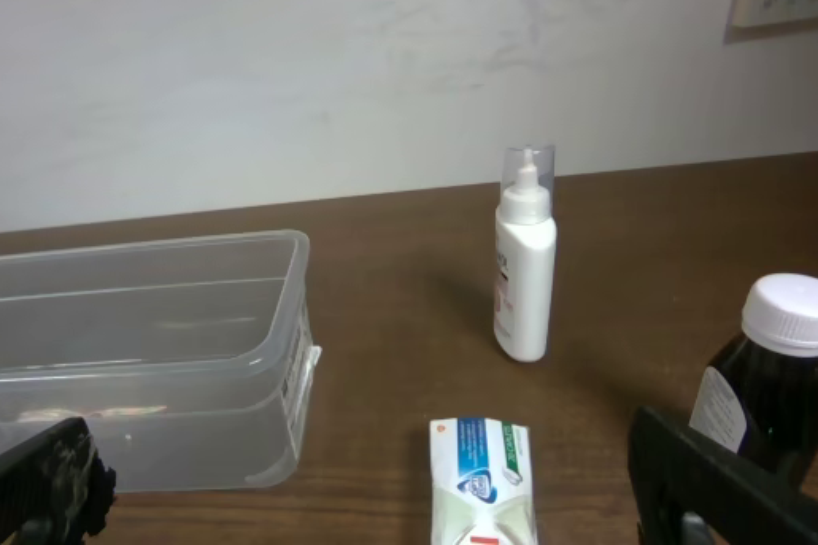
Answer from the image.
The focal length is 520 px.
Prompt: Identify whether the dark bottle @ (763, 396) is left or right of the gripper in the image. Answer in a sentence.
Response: To grasp the dark bottle @ (763, 396), the jaws have to slide right.

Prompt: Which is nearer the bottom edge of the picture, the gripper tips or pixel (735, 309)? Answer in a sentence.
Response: The gripper tips are closer to the bottom edge than pixel (735, 309).

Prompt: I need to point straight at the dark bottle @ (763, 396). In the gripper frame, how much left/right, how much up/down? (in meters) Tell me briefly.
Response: Shift 0.174m right and 0.068m down.

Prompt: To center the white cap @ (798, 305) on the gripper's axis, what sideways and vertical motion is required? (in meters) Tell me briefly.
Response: It's 0.171m right and 0.025m down in the gripper's frame.

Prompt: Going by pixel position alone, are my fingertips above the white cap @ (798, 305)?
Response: No.

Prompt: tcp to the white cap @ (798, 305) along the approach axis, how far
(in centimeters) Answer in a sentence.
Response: Ignoring sideways offset, the white cap @ (798, 305) is ahead of the fingertips along the tool axis by 9.6cm.

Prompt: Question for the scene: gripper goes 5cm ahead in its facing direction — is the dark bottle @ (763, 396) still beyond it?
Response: Yes.

